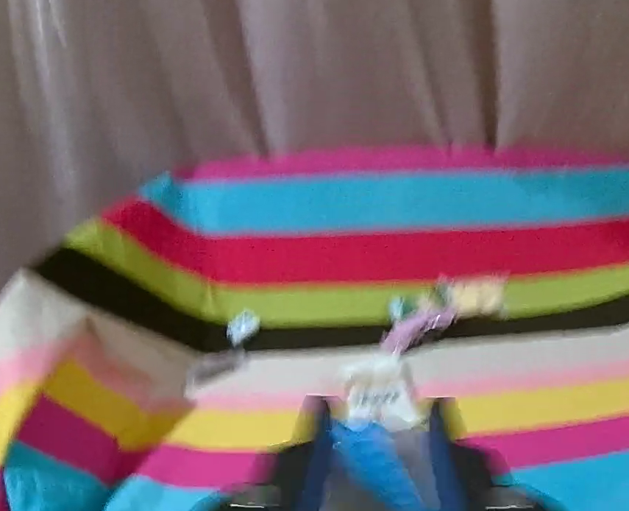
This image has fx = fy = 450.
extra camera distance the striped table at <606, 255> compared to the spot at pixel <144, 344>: 0.068m.
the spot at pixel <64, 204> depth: 0.502m.
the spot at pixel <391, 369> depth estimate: 0.409m.
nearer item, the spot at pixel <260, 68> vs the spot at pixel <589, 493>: The spot at pixel <589, 493>.
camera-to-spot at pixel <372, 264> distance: 0.506m.
